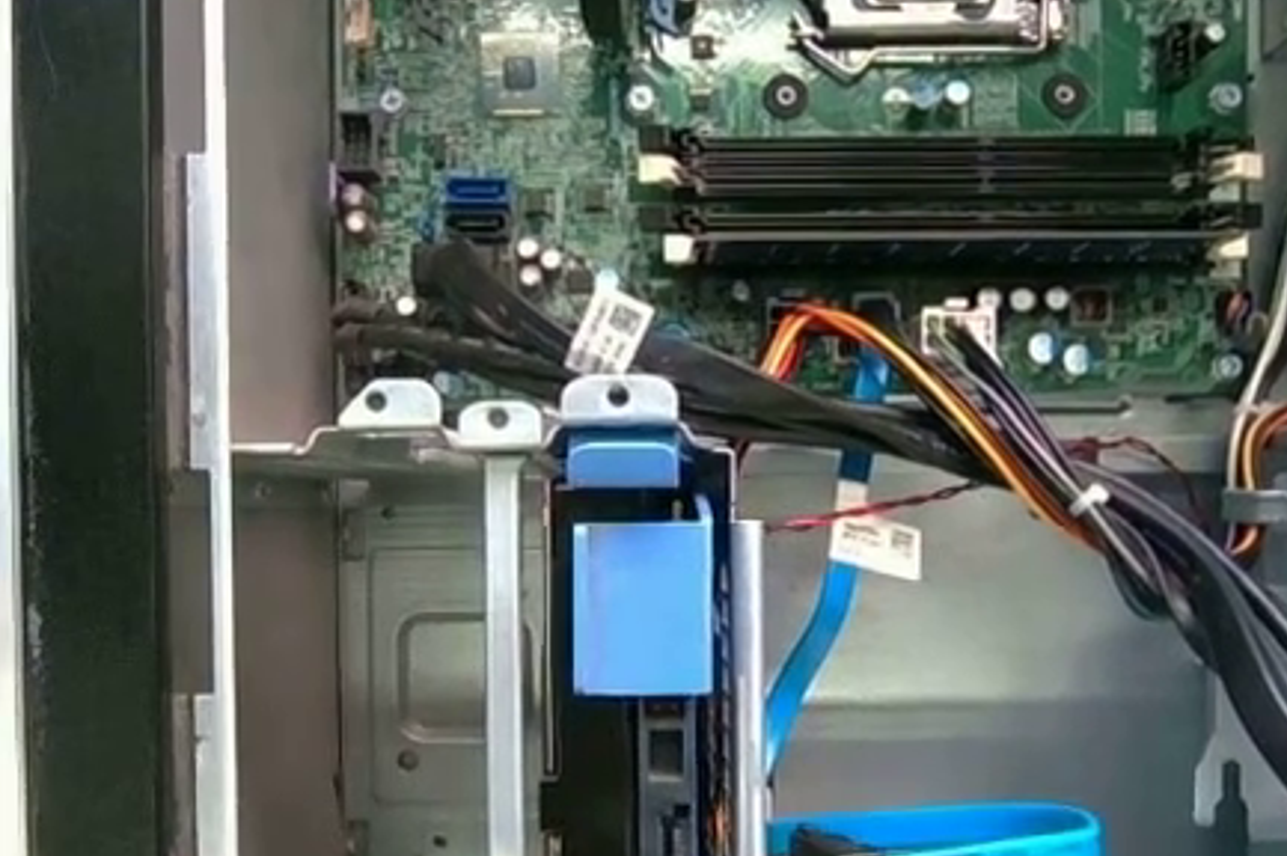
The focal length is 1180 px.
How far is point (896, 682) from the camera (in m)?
0.334
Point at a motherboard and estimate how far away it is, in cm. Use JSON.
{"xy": [905, 66], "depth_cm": 31.1}
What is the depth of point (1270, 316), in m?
0.309
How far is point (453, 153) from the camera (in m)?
0.312
